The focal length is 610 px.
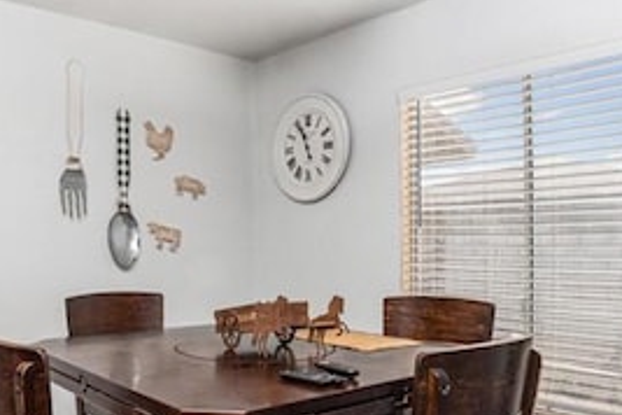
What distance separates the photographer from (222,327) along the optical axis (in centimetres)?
183

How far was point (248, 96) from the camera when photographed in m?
3.88

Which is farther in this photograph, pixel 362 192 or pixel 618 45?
pixel 362 192

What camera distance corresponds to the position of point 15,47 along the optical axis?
2.82 metres

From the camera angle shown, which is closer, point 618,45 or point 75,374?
point 75,374

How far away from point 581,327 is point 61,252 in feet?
7.67

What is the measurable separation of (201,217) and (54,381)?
1.86 m

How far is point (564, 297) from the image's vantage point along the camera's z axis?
8.31ft

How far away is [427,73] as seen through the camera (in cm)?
302

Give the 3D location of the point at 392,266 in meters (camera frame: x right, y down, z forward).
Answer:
(0.38, 0.31, 3.09)

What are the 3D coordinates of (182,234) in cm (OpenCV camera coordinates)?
(-75, 16, 343)

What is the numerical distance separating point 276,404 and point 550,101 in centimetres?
189

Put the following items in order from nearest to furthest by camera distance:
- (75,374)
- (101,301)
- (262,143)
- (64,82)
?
(75,374)
(101,301)
(64,82)
(262,143)

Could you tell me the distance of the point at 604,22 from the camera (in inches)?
97.8

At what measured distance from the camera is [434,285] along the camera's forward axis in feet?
9.77

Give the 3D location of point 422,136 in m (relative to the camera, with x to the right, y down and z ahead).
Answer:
(0.51, -0.33, 3.06)

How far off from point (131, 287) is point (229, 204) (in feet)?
2.72

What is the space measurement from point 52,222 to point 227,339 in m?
1.47

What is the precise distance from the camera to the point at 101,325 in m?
2.40

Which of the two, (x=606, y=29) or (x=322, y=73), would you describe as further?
(x=322, y=73)

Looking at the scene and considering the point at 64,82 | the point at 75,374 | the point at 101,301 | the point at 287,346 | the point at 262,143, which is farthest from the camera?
the point at 262,143

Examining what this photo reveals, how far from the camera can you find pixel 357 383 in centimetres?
146

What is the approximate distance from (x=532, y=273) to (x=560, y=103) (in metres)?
0.69
